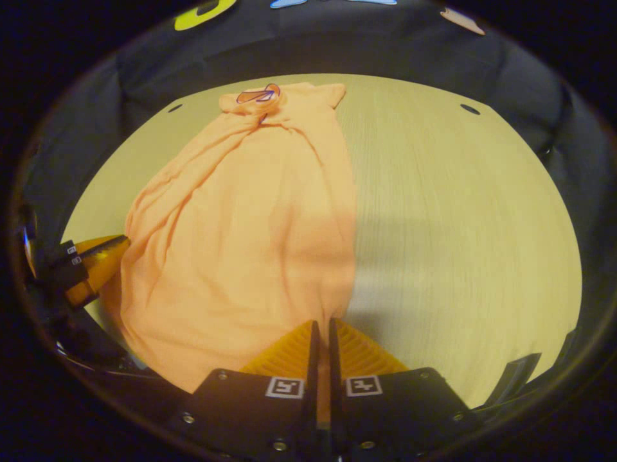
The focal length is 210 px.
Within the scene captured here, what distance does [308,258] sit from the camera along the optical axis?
0.16m

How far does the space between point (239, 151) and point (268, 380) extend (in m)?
0.26

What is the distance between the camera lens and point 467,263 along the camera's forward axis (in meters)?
0.14

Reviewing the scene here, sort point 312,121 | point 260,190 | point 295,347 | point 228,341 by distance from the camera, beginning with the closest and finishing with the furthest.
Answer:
point 295,347, point 228,341, point 260,190, point 312,121

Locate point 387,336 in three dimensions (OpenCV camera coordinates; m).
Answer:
(0.056, 0.086, 0.122)

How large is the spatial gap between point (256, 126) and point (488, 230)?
12.60 inches

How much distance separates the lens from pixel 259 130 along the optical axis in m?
0.25

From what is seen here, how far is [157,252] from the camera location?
173mm

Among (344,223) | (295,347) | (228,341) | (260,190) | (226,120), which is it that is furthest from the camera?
(226,120)

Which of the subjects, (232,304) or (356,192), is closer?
(232,304)

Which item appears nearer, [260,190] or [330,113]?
[260,190]

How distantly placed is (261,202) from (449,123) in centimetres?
34.7

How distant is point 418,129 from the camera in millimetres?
238

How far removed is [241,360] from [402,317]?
125 mm

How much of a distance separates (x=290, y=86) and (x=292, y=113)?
0.19 metres

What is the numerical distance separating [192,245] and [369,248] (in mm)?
160

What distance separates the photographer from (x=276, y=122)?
0.820 feet

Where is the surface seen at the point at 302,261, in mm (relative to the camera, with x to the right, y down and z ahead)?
(-5, 27, 156)

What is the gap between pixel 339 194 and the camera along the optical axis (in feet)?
0.60

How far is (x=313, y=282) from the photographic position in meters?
0.15

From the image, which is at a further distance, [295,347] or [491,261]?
[491,261]

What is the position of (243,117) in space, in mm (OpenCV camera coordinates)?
(-107, -205, 272)

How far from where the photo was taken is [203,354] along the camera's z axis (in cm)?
12.1
